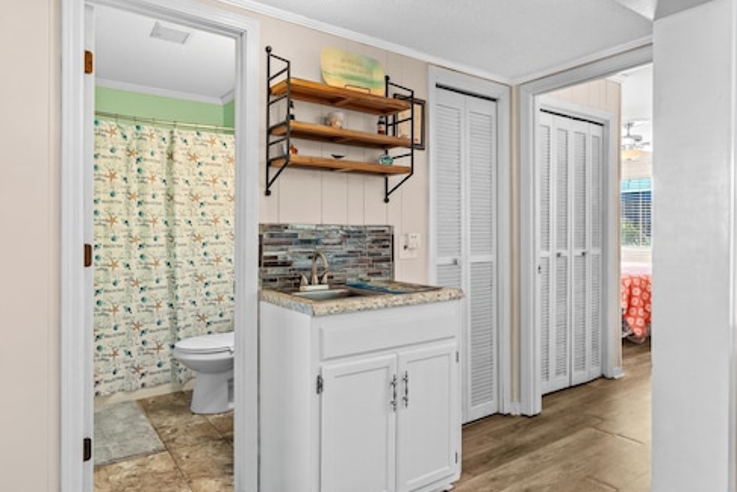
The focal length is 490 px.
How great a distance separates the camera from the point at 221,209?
3782 mm

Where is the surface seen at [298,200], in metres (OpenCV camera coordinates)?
(-0.35, -0.23, 2.39)

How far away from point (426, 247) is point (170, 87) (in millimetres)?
2457

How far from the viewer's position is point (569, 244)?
3.91m

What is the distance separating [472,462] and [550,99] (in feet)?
8.27

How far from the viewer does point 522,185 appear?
11.1 ft

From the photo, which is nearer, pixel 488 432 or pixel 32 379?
pixel 32 379

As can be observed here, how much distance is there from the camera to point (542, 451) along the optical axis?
2.85 m

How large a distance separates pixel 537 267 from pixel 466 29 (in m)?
1.68

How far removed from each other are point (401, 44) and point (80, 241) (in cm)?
194

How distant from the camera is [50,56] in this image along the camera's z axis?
173cm

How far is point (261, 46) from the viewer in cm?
225

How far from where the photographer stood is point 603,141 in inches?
164

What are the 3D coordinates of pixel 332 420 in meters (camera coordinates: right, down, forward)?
(-0.14, 0.67, 1.90)

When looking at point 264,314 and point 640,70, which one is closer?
point 264,314

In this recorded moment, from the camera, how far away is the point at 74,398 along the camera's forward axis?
5.92ft

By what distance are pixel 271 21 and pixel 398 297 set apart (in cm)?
143

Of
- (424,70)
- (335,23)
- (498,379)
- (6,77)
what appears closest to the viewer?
(6,77)

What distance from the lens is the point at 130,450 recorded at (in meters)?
2.67

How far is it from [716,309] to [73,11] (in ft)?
8.98

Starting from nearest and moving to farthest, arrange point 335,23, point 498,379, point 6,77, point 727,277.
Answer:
1. point 6,77
2. point 727,277
3. point 335,23
4. point 498,379

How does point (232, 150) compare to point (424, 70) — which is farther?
point (232, 150)

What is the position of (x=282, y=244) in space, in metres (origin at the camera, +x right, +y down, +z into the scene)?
(-0.42, -0.01, 2.33)
